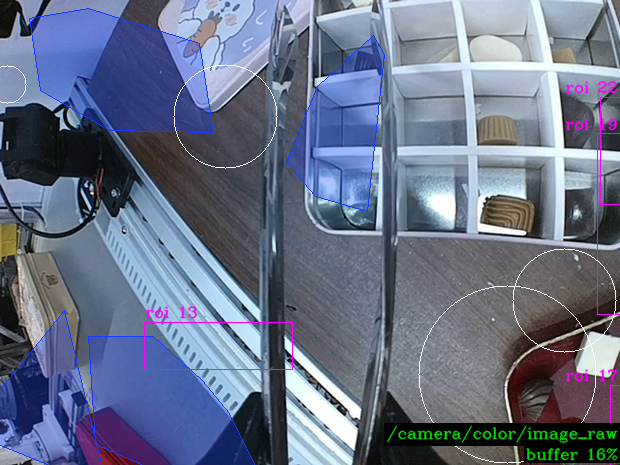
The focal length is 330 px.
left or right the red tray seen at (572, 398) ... right
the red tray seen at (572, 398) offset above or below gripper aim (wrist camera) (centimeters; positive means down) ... +8
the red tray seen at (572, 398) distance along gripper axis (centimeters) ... 4
